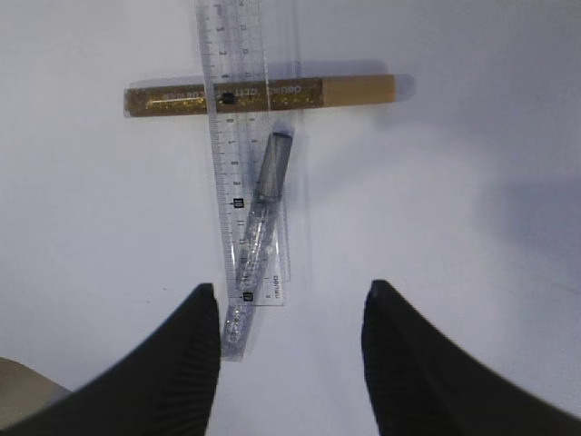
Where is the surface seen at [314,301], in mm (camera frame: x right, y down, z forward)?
(12, 54, 243)

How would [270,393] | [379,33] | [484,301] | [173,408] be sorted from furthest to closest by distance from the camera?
[270,393] > [484,301] > [379,33] > [173,408]

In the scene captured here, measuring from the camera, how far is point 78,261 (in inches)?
10.15

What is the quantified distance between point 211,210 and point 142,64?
0.080m

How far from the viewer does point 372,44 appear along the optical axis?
0.205 meters

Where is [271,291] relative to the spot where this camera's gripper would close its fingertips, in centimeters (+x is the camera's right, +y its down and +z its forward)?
(-0.9, 2.1, 10.8)

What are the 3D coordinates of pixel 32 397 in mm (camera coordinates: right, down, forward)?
(-165, 125, 285)

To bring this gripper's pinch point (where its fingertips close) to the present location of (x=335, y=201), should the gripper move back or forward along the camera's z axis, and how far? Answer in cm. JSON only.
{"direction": "forward", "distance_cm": 10.5}

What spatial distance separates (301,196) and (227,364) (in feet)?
0.367

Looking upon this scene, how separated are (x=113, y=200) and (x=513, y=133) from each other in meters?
0.205

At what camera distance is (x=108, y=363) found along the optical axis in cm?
27.3

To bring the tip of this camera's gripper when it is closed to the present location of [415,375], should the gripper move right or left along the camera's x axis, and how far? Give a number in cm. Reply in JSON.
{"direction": "right", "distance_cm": 2.3}

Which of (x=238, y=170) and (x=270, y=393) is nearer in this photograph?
(x=238, y=170)

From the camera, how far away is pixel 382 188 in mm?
221

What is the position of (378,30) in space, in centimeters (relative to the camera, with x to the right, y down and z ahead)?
(3.9, -7.7, 20.3)

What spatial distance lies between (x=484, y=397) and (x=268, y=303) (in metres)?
0.169

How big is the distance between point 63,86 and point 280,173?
0.401 ft

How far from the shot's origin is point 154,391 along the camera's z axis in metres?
0.071

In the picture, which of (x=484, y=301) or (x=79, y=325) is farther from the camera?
(x=79, y=325)

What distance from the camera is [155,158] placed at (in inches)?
9.23

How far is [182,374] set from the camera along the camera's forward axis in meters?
0.085

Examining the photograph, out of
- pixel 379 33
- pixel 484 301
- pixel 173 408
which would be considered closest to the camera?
pixel 173 408

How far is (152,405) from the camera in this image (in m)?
0.067

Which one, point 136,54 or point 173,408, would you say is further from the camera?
point 136,54

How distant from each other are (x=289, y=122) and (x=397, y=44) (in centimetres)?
6.1

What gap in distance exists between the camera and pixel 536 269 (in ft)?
0.724

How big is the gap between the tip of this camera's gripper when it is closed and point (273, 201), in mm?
102
